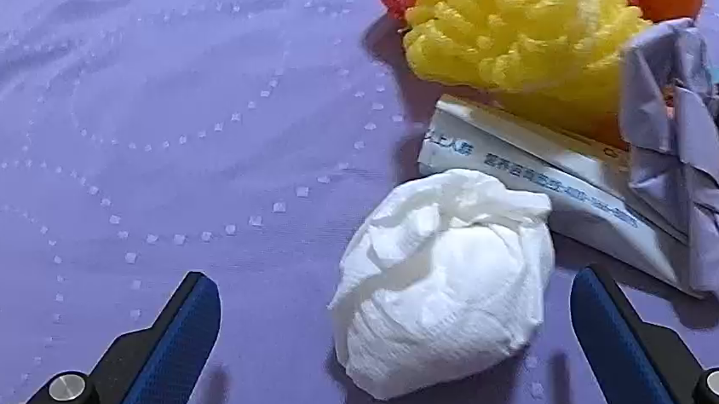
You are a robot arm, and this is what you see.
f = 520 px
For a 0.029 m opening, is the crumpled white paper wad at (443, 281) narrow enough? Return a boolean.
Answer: false
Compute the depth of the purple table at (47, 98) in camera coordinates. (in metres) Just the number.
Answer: 0.201
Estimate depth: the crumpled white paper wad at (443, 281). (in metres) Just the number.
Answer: 0.104
